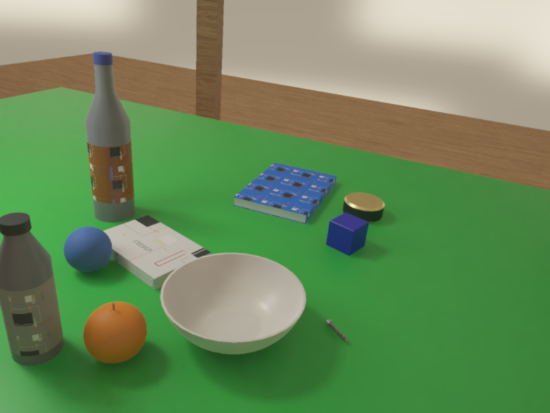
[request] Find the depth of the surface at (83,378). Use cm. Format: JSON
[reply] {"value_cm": 53.7}
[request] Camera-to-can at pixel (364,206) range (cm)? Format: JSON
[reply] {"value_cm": 94.1}
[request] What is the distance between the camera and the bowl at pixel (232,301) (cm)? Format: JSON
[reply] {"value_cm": 67.6}
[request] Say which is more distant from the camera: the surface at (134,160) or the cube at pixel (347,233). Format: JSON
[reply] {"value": "surface at (134,160)"}
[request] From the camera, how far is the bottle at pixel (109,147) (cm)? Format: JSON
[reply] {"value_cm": 80.3}
